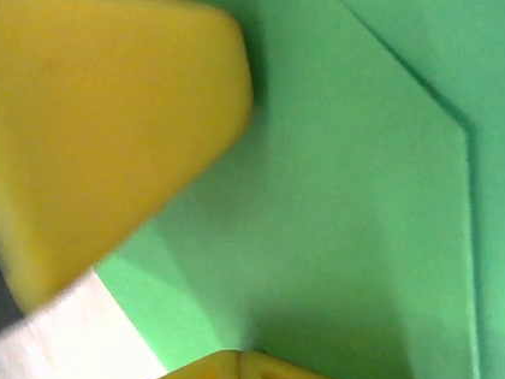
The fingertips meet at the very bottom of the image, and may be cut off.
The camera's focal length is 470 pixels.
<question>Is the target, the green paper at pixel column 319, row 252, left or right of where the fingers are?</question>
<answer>Right.</answer>
